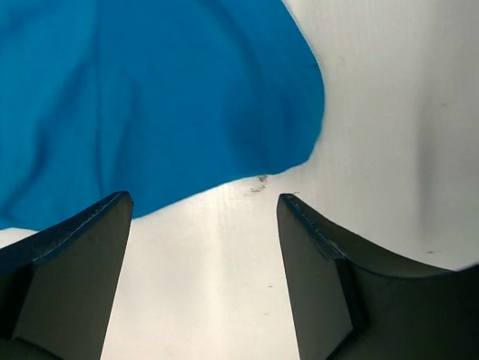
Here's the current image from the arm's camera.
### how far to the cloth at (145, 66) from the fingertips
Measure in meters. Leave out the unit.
0.122

